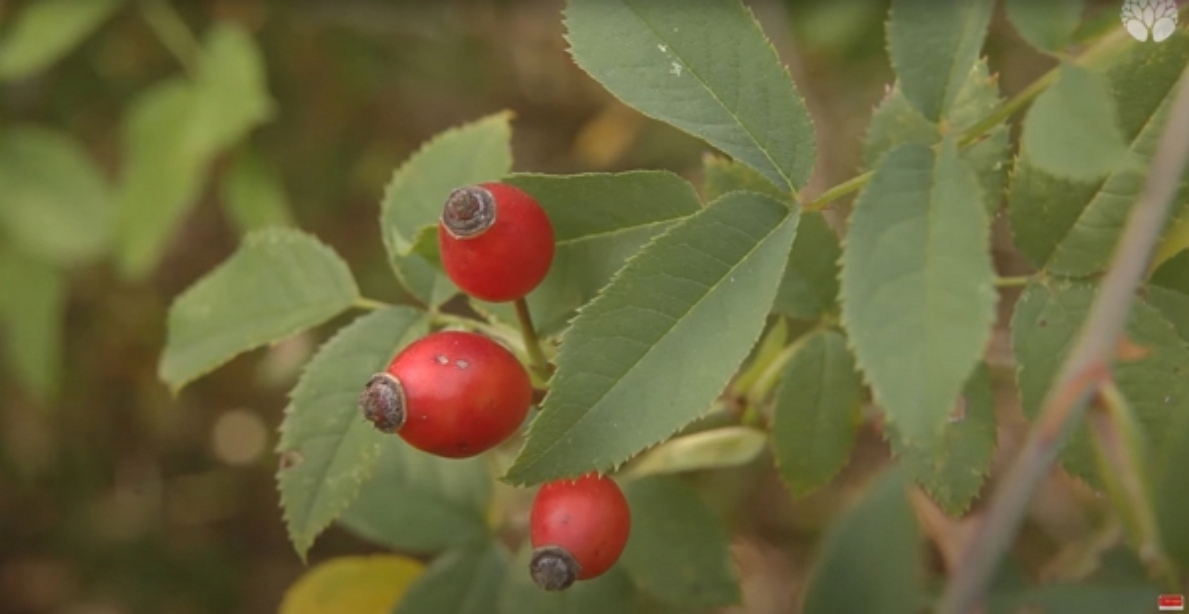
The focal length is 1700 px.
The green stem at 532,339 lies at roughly 0.206 metres from the camera.
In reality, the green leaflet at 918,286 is 0.015 metres wide.
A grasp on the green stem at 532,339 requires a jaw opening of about 0.002 metres.
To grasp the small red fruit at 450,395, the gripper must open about 0.014 metres.
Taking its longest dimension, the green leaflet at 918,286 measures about 0.029 metres.
